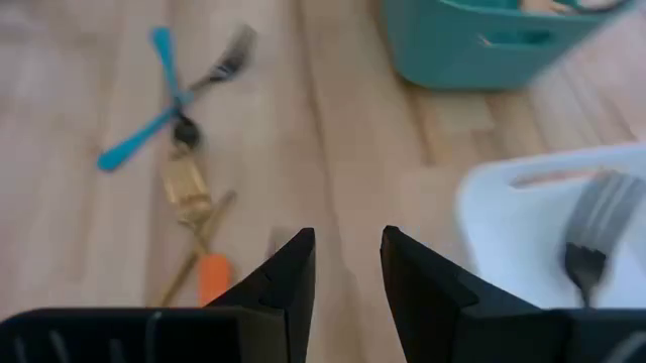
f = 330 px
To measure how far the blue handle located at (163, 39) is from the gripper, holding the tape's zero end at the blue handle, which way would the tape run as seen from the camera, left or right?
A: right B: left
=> A
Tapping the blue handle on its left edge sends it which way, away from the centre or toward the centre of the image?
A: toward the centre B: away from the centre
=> A
